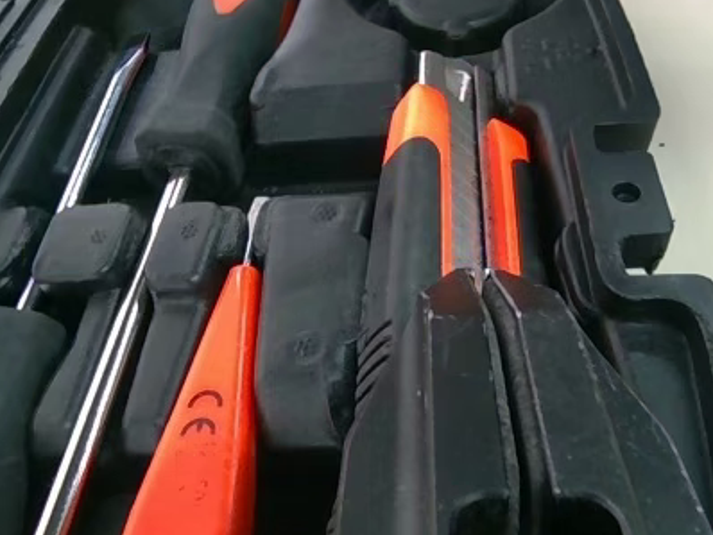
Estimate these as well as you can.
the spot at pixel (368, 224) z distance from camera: 13.7 cm
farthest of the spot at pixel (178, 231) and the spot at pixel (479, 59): The spot at pixel (479, 59)
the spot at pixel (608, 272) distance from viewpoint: 11.1 cm
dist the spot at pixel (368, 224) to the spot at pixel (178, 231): 3.6 cm
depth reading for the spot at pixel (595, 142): 13.3 cm
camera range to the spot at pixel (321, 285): 12.6 cm
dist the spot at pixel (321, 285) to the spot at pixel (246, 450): 3.1 cm
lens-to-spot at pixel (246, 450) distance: 11.2 cm
